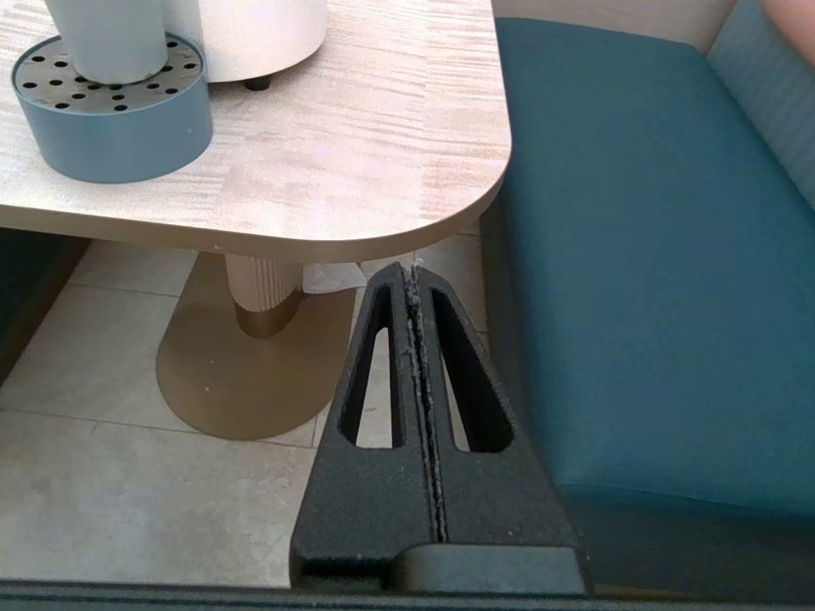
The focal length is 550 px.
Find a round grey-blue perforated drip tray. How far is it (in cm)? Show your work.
Location: (118, 132)
Edges: (23, 110), (208, 107)
Span in the image = sqrt((208 - 23)^2 + (110 - 107)^2) = 185 px
True span: about 11.2 cm
Depth = focal length * true span / span in the image = 550 * 11.2 / 185 = 33.3 cm
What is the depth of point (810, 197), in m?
0.95
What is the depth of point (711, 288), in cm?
76.2
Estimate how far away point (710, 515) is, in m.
0.59
